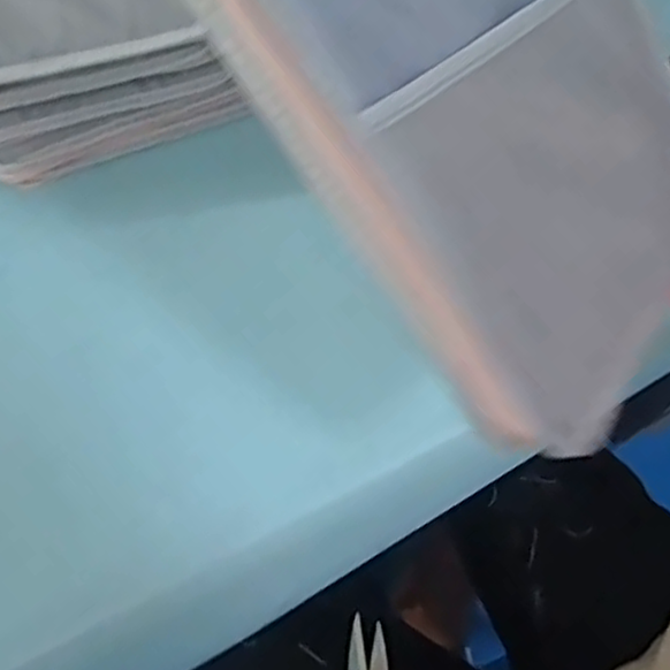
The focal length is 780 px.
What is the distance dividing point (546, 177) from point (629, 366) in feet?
0.293

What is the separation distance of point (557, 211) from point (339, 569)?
33.1cm

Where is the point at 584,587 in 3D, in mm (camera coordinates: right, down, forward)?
(191, 189, 602)

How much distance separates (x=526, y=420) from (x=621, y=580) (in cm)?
36.1

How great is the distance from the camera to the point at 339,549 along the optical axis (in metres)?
0.562

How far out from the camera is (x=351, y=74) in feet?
0.865

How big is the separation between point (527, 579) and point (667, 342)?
23.0 centimetres

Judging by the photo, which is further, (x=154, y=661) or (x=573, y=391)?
(x=154, y=661)

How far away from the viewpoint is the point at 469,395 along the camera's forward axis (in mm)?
309

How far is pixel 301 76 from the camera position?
0.866 ft

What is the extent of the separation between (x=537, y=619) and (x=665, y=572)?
105 mm

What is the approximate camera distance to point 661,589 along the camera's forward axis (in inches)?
23.33

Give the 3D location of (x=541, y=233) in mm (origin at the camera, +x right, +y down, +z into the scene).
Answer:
(90, -45, 328)

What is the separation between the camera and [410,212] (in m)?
0.284

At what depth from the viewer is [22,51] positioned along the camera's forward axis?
460 millimetres

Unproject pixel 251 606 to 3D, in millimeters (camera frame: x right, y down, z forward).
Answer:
(-56, 186, 573)

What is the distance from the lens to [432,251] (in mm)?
288

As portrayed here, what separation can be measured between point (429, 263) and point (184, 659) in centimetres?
40.2

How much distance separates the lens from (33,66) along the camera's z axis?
0.456m
